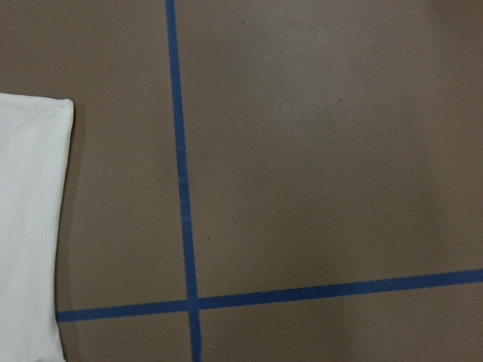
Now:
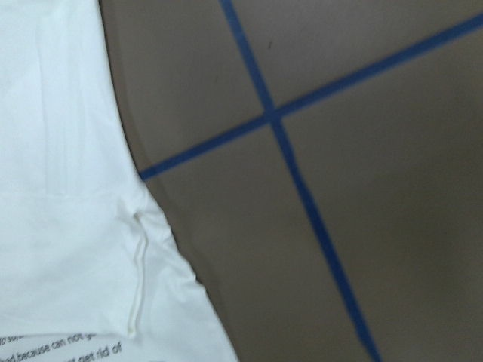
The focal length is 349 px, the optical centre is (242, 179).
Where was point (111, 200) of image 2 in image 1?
[23, 335]
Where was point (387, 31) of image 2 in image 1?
[304, 266]
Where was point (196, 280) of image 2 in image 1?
out of view
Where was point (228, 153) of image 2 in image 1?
[145, 325]
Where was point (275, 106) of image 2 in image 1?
[198, 296]
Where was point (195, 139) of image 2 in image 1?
[119, 302]
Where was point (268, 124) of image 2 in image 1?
[186, 312]
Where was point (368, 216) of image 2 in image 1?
out of view
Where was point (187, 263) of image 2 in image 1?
out of view
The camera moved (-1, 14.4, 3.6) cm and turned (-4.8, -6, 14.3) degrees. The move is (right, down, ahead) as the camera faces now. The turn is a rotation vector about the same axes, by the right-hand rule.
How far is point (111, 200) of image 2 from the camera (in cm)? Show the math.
In image 1: (23, 335)
Lens distortion: small
Without the rotation = (23, 335) rotated by (4.8, 6, -14.3) degrees = (114, 335)
Parallax in y = 335 - 200 = 135 px
Pixels from centre = 335 - 179 = 156 px
Depth = (focal length * move down - pixels from centre * move ahead) / parallax = (349 * 14.4 - 156 * 3.6) / 135 = (5025.6 - 561.6) / 135 = 4464 / 135 = 33.1 cm
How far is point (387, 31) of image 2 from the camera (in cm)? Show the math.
In image 1: (304, 266)
Lens distortion: small
Without the rotation = (304, 266) rotated by (4.8, 6, -14.3) degrees = (357, 215)
Parallax in y = 215 - 31 = 184 px
Pixels from centre = 215 - 179 = 36 px
Depth = (focal length * move down - pixels from centre * move ahead) / parallax = (349 * 14.4 - 36 * 3.6) / 184 = (5025.6 - 129.6) / 184 = 4896 / 184 = 26.6 cm
